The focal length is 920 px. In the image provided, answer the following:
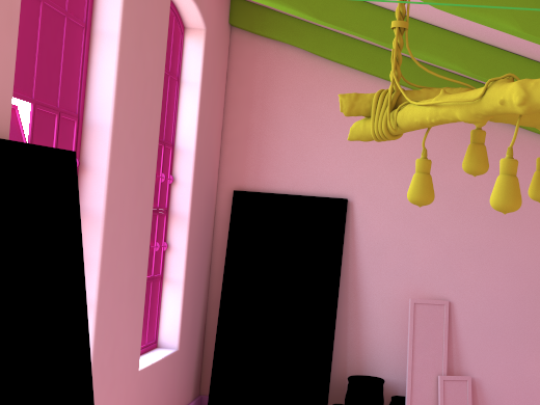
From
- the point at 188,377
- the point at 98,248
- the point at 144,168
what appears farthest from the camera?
the point at 188,377

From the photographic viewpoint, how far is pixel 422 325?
8905 millimetres

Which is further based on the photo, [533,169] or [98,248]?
[533,169]

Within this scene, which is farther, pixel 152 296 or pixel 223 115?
pixel 223 115

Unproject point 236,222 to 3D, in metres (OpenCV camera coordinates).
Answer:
(-0.33, 0.20, 9.26)

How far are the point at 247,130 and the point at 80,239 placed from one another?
185 inches

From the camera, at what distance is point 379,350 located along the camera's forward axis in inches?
359

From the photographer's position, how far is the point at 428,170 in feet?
10.9

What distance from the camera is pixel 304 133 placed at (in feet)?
30.5

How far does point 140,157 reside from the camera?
6724 millimetres

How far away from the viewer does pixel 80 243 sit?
482cm

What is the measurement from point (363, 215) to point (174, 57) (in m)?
2.43

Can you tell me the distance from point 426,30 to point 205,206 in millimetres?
2846

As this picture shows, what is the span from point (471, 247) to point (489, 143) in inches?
41.3

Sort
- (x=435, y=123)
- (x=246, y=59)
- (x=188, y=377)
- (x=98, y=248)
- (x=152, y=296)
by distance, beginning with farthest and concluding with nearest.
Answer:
(x=246, y=59), (x=188, y=377), (x=152, y=296), (x=98, y=248), (x=435, y=123)

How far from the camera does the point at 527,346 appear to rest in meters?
8.89

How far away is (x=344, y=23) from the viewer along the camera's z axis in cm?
738

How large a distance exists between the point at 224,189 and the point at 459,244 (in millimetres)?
2421

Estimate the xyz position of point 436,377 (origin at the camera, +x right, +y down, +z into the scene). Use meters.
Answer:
(1.63, 1.71, 8.87)

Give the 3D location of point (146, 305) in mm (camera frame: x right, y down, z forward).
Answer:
(-1043, 885, 8017)

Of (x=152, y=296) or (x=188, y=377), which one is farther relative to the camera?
(x=188, y=377)

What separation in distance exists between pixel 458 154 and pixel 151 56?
11.8 ft

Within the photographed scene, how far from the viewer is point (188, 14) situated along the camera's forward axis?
26.9 ft
